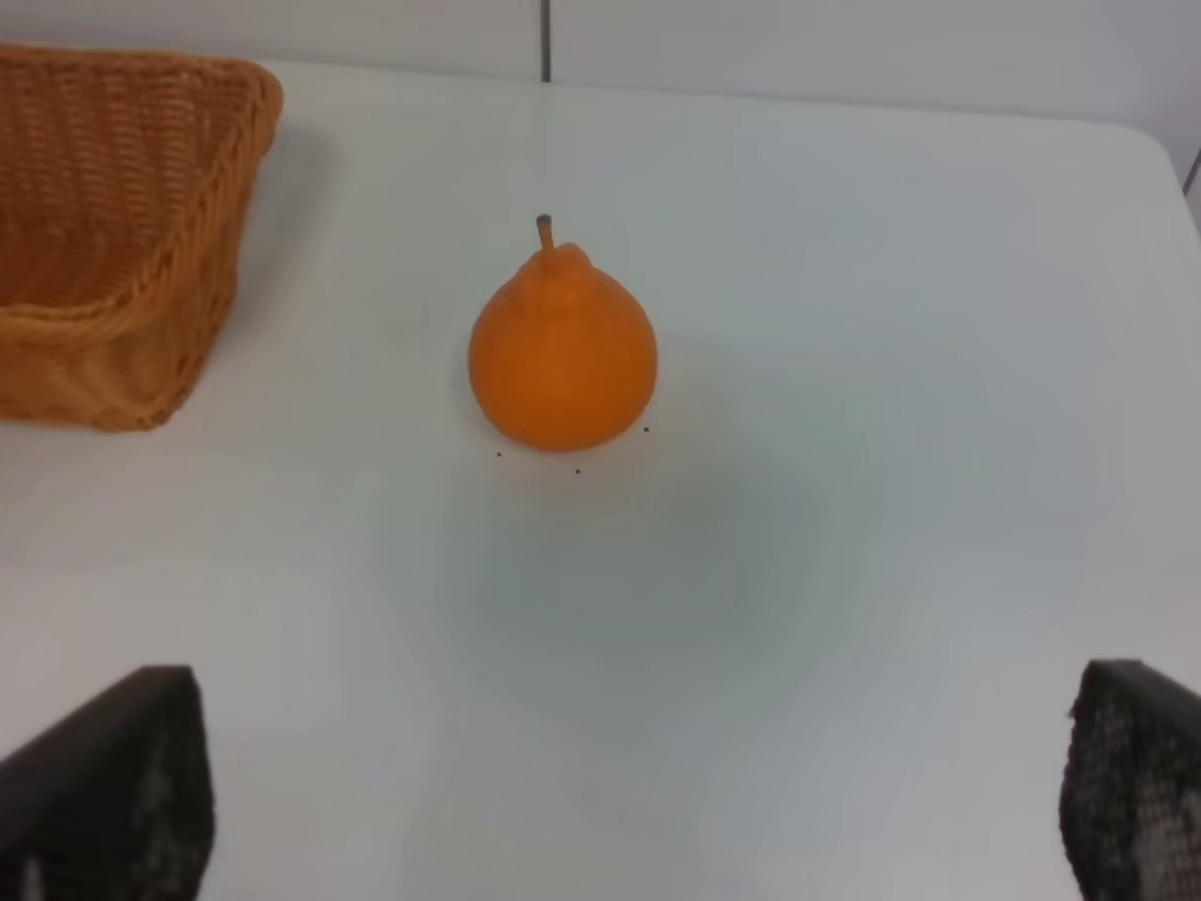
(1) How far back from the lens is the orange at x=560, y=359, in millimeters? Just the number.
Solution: 457
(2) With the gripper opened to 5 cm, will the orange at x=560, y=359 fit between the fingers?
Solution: No
